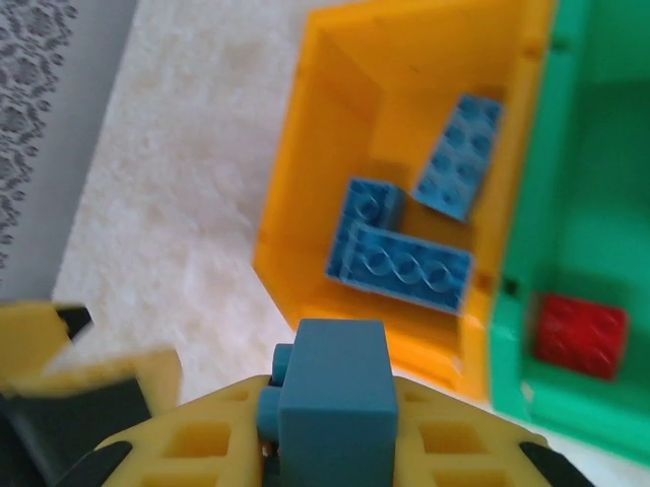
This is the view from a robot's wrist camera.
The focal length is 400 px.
Question: does the camera sit more than 50 centimeters from the adjoining green bin @ (x=599, y=203)
Reply YES or NO.
Answer: NO

Question: Guess how far the point at (x=338, y=348) is from the lens. (Unit: centimeters) Digits only.
Answer: 8.2

Question: does the boxed red brick @ (x=579, y=336) sit further than 30 centimeters away from the lens
Reply YES or NO.
Answer: NO

Question: As seen in the photo, which lies farther from the camera: the small blue studded plastic brick @ (x=334, y=390) or the point at (x=109, y=377)?
Answer: point at (x=109, y=377)

Question: How far is the point at (x=406, y=138) from where the picture was taken, in centimeters? Digits only.
Answer: 25.4

Question: Depth to the point at (x=554, y=79), please. (Unit: centimeters) Digits only.
Answer: 14.1

